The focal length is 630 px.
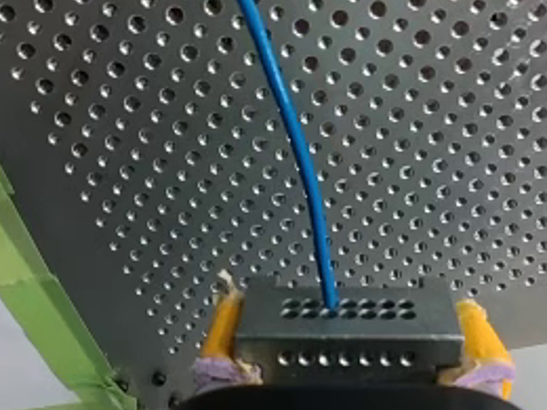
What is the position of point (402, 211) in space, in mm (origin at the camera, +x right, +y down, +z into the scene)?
(81, 4, 393)

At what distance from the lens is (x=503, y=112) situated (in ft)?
1.151

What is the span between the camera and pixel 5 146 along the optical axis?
14.85 inches

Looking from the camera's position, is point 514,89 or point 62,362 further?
point 62,362

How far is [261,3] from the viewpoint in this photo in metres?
0.323

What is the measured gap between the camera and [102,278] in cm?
43.3

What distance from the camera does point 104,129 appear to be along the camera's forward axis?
14.47 inches

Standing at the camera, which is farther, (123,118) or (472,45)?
(123,118)

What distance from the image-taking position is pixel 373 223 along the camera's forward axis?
1.311ft

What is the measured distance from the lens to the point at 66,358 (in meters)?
0.480

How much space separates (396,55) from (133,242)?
0.661 ft

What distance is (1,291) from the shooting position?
1.451 feet

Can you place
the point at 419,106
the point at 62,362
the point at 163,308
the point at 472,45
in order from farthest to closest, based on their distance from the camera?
the point at 62,362, the point at 163,308, the point at 419,106, the point at 472,45

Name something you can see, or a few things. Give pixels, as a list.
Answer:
- thin blue cable [297, 141]
- dark grey rectangular connector block [348, 335]

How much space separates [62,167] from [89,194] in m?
0.024

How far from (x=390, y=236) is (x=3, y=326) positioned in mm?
277

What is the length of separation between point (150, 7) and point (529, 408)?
0.422 meters

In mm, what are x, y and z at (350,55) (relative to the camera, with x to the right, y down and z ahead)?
(41, -80, 341)
